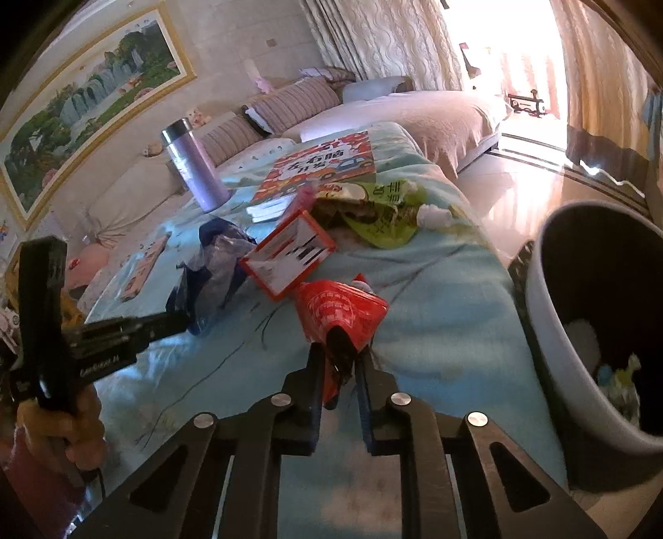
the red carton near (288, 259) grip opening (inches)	2.4
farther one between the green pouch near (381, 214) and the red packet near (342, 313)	green pouch
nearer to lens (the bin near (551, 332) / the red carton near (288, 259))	bin
